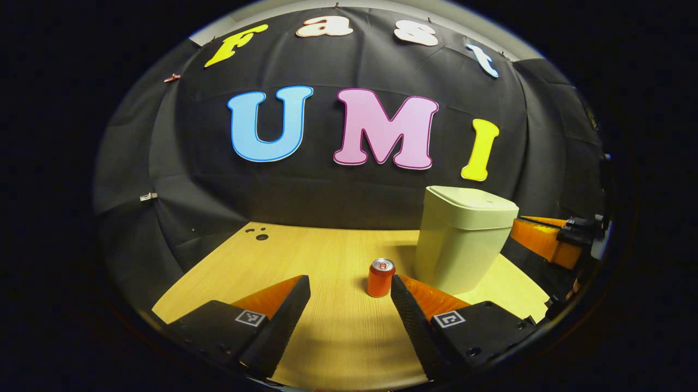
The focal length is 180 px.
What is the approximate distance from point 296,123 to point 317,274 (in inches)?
22.04

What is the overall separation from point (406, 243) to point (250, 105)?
0.862 m

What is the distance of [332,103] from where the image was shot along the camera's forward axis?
0.510m

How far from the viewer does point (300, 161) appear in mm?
597

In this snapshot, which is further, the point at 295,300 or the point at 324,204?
the point at 324,204

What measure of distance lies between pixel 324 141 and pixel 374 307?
0.588m

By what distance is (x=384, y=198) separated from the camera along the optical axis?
66.0 centimetres

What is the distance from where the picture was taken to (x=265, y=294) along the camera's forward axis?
103 mm

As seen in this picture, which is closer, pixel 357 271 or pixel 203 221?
pixel 357 271

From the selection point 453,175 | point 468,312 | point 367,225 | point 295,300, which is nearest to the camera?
point 468,312

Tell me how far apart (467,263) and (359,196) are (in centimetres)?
46.2

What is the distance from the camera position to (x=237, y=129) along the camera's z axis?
518 mm

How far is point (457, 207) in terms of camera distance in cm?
24.6

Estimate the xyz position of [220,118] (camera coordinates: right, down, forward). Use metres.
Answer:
(-0.523, -0.380, 0.489)

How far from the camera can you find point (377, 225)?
0.716 meters

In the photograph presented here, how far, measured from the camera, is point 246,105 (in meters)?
0.482

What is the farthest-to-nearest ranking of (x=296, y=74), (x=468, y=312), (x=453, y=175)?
(x=453, y=175)
(x=296, y=74)
(x=468, y=312)

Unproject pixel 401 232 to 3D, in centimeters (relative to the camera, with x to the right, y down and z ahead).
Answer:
(23.0, 16.0, 73.8)

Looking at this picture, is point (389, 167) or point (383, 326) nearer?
point (383, 326)

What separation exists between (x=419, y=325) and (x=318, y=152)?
0.601 meters

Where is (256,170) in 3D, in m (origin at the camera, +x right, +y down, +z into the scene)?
(-0.360, -0.134, 0.602)

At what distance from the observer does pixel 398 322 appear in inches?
11.28

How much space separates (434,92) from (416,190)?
1.484 ft
